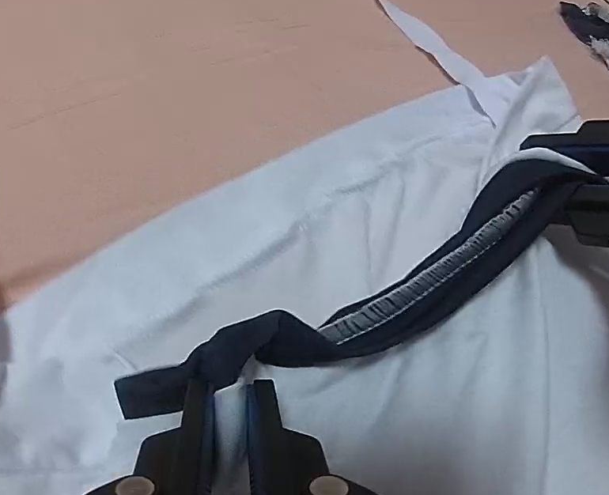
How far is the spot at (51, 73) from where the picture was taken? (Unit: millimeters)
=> 225
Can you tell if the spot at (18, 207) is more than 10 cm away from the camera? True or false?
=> True.
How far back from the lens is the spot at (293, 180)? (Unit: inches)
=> 8.0
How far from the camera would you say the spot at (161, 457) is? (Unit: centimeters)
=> 8.5
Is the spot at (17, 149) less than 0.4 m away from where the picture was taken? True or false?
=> True.
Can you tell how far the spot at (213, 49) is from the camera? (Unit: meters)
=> 0.251
